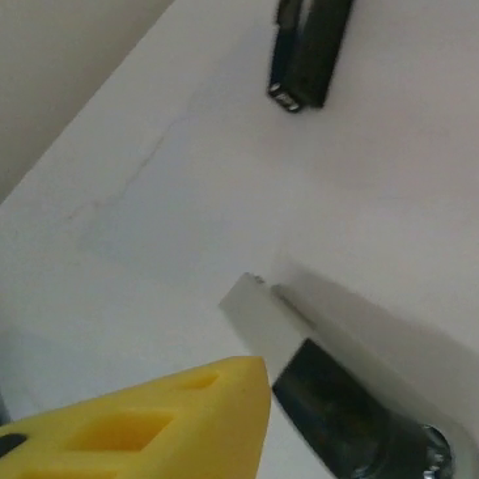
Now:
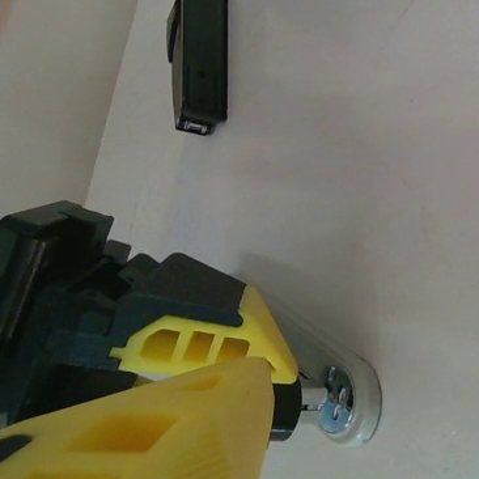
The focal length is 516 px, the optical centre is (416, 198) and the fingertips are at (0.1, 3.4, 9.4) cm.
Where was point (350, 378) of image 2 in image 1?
[449, 445]
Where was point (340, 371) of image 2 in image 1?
[439, 431]
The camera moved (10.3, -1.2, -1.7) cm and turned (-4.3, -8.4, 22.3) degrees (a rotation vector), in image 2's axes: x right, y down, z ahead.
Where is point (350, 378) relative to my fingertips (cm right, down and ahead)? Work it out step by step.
Same point in image 1: (449, 445)
Lens distortion: small
Corrected for the turn = (449, 445) rotated by (4.3, 8.4, -22.3) degrees = (607, 362)
Shift in x = 607 - 350 = 257 px
Pixels from centre = 607 - 416 = 191 px
Depth = (focal length * move right - pixels from centre * move ahead) / shift = (516 * 10.3 - 191 * (-1.7)) / 257 = (5314.8 - (-324.7)) / 257 = 5639.5 / 257 = 21.9 cm
Right of the camera = (x - centre x) * depth / focal length = (350 - 416) * 21.9 / 516 = -2.8 cm
Down from the camera = (y - centre y) * depth / focal length = (378 - 198) * 21.9 / 516 = 7.6 cm
Offset = (right, down, depth) - fingertips = (-2.8, 7.6, 21.9) - (0.1, 3.4, 9.4) = (-2.9, 4.2, 12.5) cm
Would the fingertips close on that exact spot? no
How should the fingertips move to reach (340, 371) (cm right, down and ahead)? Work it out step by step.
Same point in image 1: (439, 431)
Lens distortion: small
Corrected for the turn = (439, 431) rotated by (4.3, 8.4, -22.3) degrees = (592, 352)
Shift in x = 592 - 340 = 252 px
Pixels from centre = 592 - 416 = 176 px
Depth = (focal length * move right - pixels from centre * move ahead) / shift = (516 * 10.3 - 176 * (-1.7)) / 252 = (5314.8 - (-299.2)) / 252 = 5614 / 252 = 22.3 cm
Right of the camera = (x - centre x) * depth / focal length = (340 - 416) * 22.3 / 516 = -3.3 cm
Down from the camera = (y - centre y) * depth / focal length = (371 - 198) * 22.3 / 516 = 7.5 cm
Offset = (right, down, depth) - fingertips = (-3.3, 7.5, 22.3) - (0.1, 3.4, 9.4) = (-3.4, 4.1, 12.9) cm
Would the fingertips close on that exact spot? no
